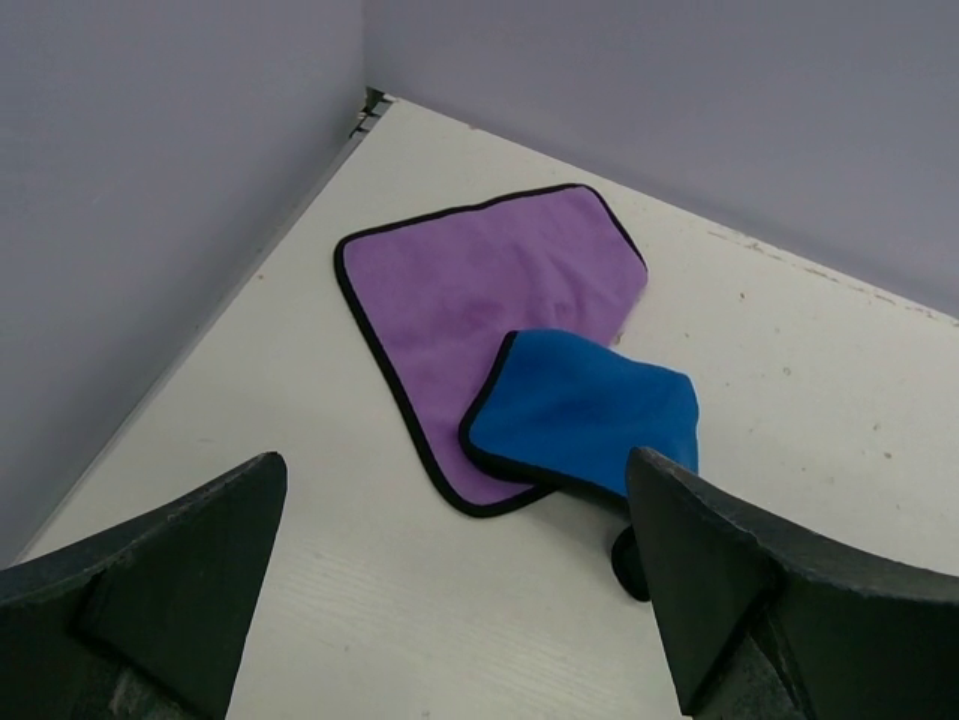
Operator: How far apart are the jaw tips and the purple towel @ x=435, y=285? Tell me briefly.
Robot: The separation between the fingertips and the purple towel @ x=435, y=285 measures 37.3 centimetres.
Operator: How far apart are the jaw tips and the blue towel @ x=564, y=405? Tell me briefly.
Robot: The separation between the fingertips and the blue towel @ x=564, y=405 measures 28.9 centimetres.
